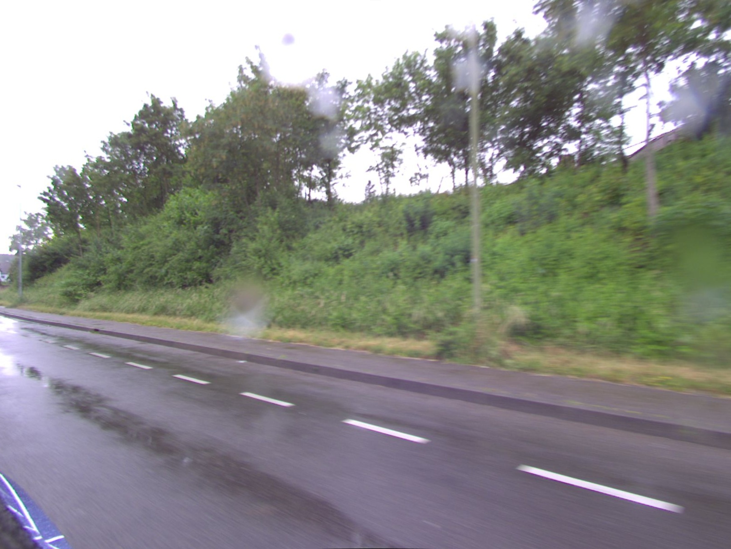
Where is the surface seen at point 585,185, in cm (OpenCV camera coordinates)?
(647, -256, 1325)

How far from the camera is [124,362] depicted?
22.0m

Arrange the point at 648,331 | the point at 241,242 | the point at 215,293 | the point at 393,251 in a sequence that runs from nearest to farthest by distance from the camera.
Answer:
the point at 648,331
the point at 393,251
the point at 215,293
the point at 241,242

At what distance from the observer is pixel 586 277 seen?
8371 millimetres

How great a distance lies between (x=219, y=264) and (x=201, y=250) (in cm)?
188

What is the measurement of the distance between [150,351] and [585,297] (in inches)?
370

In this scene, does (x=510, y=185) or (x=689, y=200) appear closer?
(x=689, y=200)

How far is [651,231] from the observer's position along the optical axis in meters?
8.28

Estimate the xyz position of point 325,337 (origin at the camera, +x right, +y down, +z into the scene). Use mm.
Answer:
(-904, 1393, 10419)

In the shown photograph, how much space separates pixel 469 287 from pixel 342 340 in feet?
9.65

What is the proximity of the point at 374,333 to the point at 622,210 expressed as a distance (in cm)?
616

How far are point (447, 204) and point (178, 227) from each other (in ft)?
46.3

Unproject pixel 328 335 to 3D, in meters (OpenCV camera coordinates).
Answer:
(-0.87, 1.39, 10.76)

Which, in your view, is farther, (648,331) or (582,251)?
(582,251)

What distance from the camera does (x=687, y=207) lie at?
9.26 meters

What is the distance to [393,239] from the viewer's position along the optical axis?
14522mm

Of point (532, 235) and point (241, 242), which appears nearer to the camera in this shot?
point (532, 235)

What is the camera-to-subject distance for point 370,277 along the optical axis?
39.0ft

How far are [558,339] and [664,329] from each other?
1.53m

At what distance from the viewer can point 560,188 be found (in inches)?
508

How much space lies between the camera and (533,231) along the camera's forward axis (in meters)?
11.2

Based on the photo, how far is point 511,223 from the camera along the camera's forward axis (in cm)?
1225

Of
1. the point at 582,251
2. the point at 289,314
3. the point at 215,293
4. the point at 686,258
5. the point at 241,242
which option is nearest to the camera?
the point at 686,258
